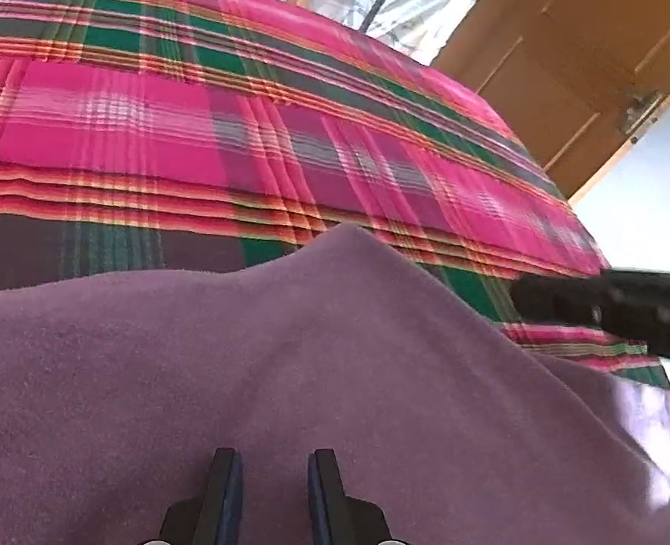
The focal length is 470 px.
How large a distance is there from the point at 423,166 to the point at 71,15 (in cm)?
28.3

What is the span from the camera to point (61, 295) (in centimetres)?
11.4

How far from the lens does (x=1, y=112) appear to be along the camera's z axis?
171mm

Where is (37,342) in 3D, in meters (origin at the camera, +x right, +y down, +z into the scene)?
(-0.075, 0.016, 0.101)

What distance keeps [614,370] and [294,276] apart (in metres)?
0.303

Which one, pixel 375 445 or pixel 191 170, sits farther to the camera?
pixel 191 170

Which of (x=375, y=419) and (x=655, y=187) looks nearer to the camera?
(x=375, y=419)

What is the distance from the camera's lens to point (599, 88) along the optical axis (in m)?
1.228

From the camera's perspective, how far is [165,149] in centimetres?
20.9

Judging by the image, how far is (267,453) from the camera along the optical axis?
0.123 meters

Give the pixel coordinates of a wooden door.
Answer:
(625, 9)

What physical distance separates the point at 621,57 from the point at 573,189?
0.479 meters

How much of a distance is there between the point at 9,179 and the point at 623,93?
1.503 m

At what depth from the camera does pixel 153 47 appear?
27.5cm

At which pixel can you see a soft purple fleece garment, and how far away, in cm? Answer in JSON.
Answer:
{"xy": [146, 397], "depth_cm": 11.3}

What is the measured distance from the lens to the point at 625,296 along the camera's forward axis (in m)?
0.184

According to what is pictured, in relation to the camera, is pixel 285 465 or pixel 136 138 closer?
pixel 285 465

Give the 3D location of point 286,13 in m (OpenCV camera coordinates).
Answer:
(-0.046, -0.298, 0.475)

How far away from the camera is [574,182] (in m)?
1.291
